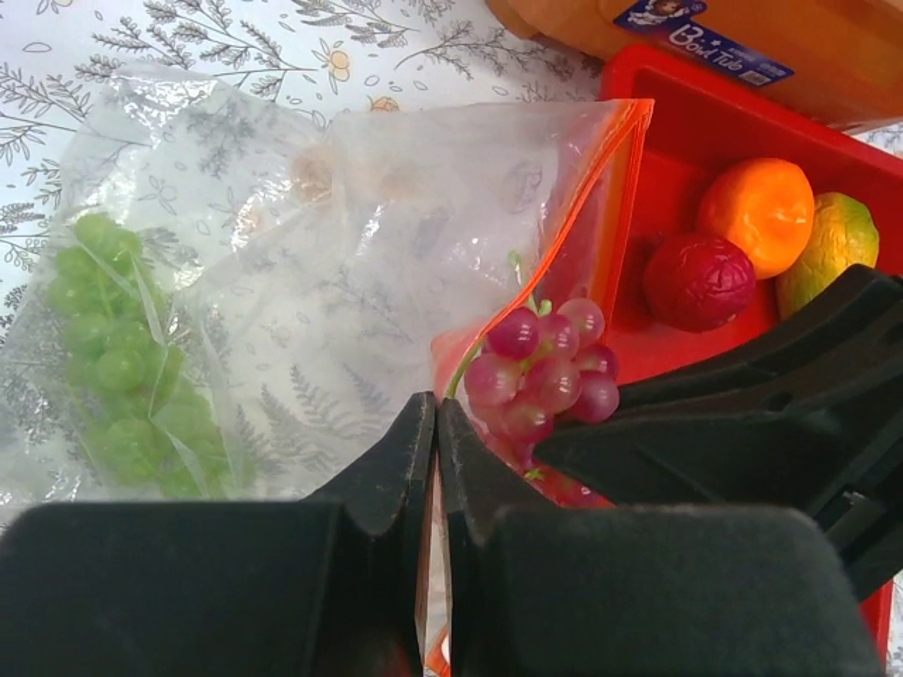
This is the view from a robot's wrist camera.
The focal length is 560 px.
### Measure the width of the red fruit at pixel column 700, row 275 from the image. A rough figure will do. Spell it out.
Three inches.

### Guess how far the red tray at pixel column 713, row 123 is from the lens. A rough figure will do. Spell it out.
Fourteen inches.

### In three-dimensional space, how far apart are the red tray at pixel column 713, row 123 and the red fruit at pixel column 700, row 275? A rough figure will do. Spell it out.
Four inches.

